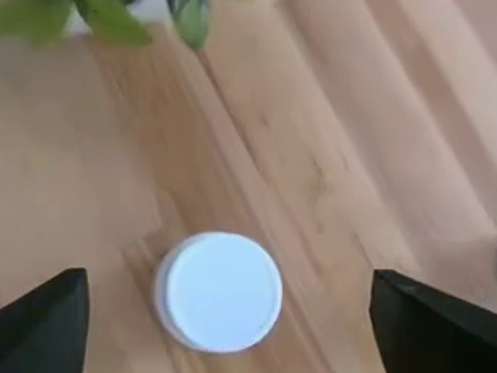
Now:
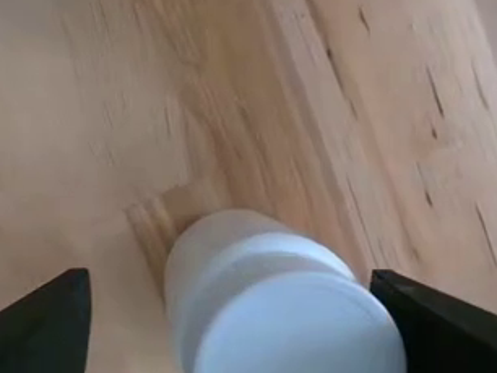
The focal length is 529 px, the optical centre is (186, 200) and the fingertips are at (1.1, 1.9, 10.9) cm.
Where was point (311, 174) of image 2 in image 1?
[241, 219]
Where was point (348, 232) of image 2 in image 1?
[270, 254]
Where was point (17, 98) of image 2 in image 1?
[51, 185]
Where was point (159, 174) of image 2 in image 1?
[142, 226]
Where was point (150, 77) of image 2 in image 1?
[134, 168]
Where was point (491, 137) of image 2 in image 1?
[355, 189]
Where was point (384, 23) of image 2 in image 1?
[277, 123]
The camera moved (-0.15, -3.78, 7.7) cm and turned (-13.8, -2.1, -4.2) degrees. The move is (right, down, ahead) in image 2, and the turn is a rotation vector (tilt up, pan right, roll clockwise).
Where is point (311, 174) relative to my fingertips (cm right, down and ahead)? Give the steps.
In image 1: (241, 219)
Lens distortion: small
Corrected for the turn = (241, 219) rotated by (13.8, 2.1, 4.2) degrees = (265, 95)
Disparity in y = 95 - 174 = -79 px
Pixels from centre = 95 - 200 = -105 px
Depth = (focal length * move down - pixels from centre * move ahead) / disparity = (529 * (-3.78) - (-105) * 7.7) / (-79) = (-1999.62 - (-808.5)) / (-79) = -1191.12 / (-79) = 15.1 cm
Right of the camera = (x - centre x) * depth / focal length = (311 - 186) * 15.1 / 529 = 3.6 cm
Down from the camera = (y - centre y) * depth / focal length = (174 - 200) * 15.1 / 529 = -0.7 cm
From the fingertips = (right, down, depth) - fingertips = (3.6, -0.7, 15.1) - (1.1, 1.9, 10.9) = (2.5, -2.6, 4.2) cm
Is that point where the fingertips would close? no
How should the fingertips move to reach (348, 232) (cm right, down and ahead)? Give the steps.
In image 1: (270, 254)
Lens distortion: small
Corrected for the turn = (270, 254) rotated by (13.8, 2.1, 4.2) degrees = (291, 133)
Disparity in y = 133 - 232 = -99 px
Pixels from centre = 133 - 200 = -67 px
Depth = (focal length * move down - pixels from centre * move ahead) / disparity = (529 * (-3.78) - (-67) * 7.7) / (-99) = (-1999.62 - (-515.9)) / (-99) = -1483.72 / (-99) = 15.0 cm
Right of the camera = (x - centre x) * depth / focal length = (348 - 186) * 15.0 / 529 = 4.6 cm
Down from the camera = (y - centre y) * depth / focal length = (232 - 200) * 15.0 / 529 = 0.9 cm
From the fingertips = (right, down, depth) - fingertips = (4.6, 0.9, 15.0) - (1.1, 1.9, 10.9) = (3.5, -1.0, 4.1) cm
Is that point where the fingertips would close? no
